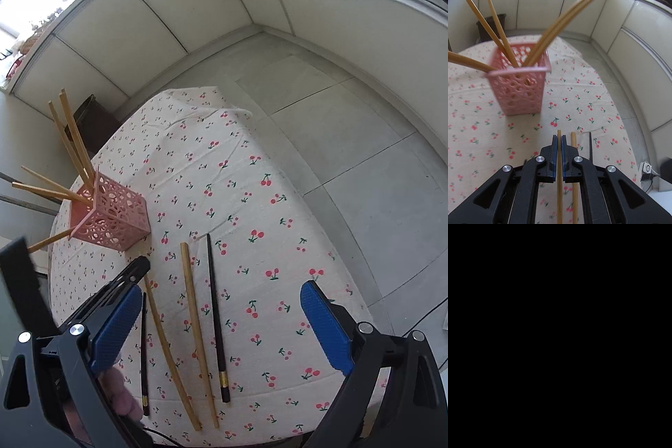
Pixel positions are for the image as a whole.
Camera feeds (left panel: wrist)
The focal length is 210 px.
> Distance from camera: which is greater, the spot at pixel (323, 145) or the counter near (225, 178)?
The spot at pixel (323, 145)
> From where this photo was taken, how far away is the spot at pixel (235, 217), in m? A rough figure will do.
About 0.24 metres
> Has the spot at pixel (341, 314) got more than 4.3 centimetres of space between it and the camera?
Yes
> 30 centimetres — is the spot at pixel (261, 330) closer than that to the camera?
Yes
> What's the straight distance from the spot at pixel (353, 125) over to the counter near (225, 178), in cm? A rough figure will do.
About 47 centimetres
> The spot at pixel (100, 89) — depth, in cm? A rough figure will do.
About 83 centimetres
